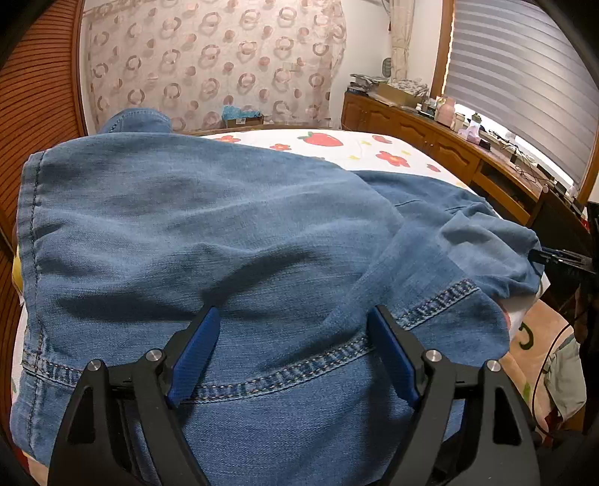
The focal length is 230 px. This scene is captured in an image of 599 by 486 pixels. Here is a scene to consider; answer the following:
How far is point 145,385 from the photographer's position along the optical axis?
5.4 centimetres

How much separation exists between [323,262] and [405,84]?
7.219 feet

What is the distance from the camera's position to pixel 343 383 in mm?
90

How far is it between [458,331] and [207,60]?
2167mm

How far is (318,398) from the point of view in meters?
0.085

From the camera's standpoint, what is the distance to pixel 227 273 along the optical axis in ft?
0.360

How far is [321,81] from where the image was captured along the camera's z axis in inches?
67.62

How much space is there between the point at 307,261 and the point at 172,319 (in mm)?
74

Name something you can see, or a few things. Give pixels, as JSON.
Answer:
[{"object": "yellow plush", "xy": [16, 269]}]

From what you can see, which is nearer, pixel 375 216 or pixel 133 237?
pixel 133 237

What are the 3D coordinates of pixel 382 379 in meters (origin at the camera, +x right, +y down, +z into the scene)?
(0.042, 0.060, 0.092)

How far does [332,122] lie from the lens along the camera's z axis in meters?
2.084

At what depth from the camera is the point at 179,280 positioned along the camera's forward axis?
10.3 cm

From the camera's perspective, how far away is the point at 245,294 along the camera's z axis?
11.0 cm

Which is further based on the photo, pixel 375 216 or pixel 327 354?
pixel 375 216

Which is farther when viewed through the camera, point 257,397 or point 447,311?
point 447,311

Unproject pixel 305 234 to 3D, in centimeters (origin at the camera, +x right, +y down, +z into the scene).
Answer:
(0.7, -1.0, 12.8)

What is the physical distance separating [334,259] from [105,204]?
148 mm
